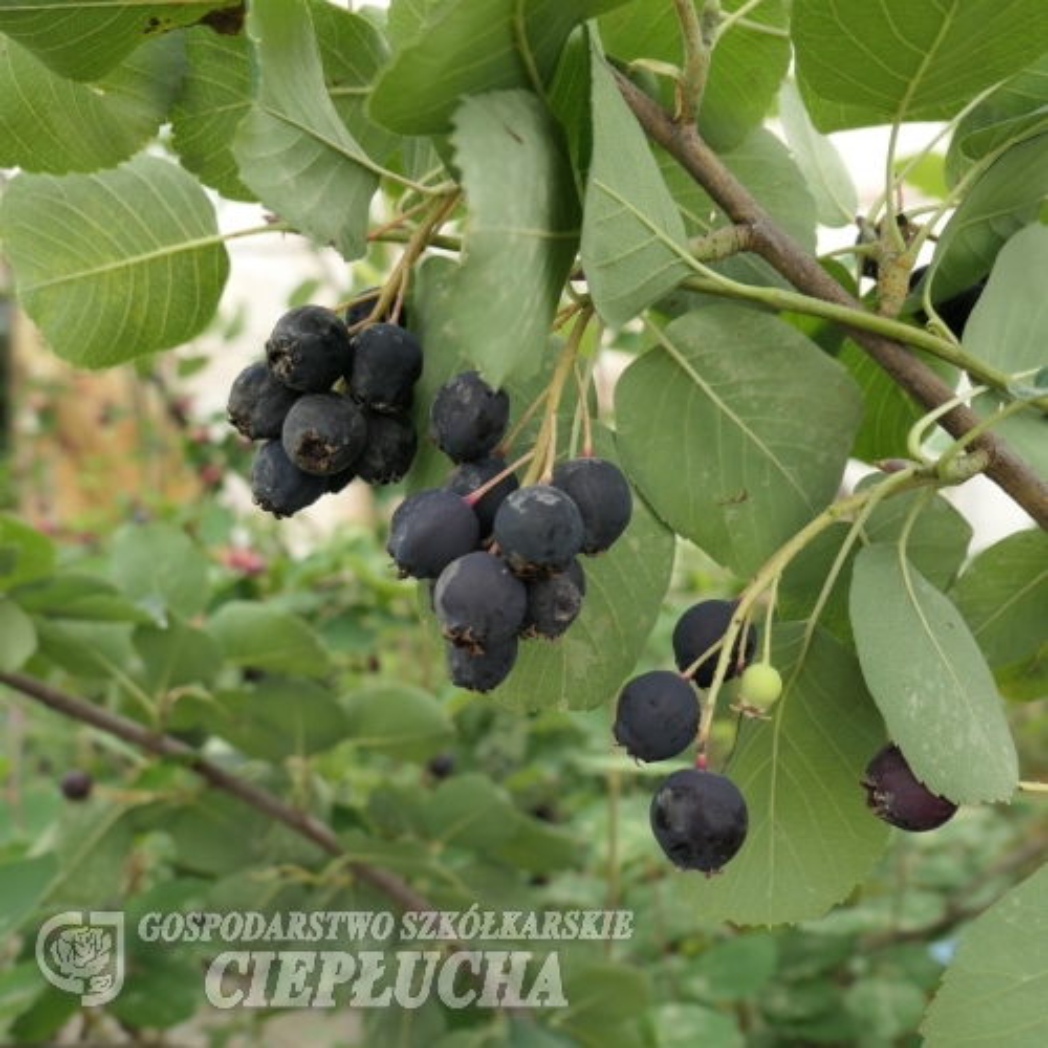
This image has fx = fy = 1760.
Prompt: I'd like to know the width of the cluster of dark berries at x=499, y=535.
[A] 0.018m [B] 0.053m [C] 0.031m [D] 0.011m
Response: [C] 0.031m

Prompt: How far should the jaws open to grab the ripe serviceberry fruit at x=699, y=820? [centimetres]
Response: 1.3cm

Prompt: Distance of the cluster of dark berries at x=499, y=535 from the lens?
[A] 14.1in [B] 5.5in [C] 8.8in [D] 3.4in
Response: [C] 8.8in

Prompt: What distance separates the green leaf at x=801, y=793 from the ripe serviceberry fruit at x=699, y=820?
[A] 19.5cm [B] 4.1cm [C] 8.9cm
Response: [B] 4.1cm

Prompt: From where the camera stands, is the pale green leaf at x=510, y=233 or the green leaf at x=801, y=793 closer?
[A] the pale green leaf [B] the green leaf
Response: [A] the pale green leaf

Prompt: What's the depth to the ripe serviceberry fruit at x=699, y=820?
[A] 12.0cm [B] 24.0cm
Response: [B] 24.0cm

